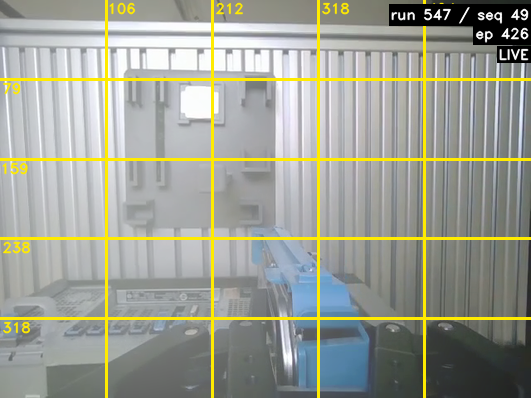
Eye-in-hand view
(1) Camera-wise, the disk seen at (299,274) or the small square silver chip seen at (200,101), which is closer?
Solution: the disk
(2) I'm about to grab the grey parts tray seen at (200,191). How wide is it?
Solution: about 20.5 cm
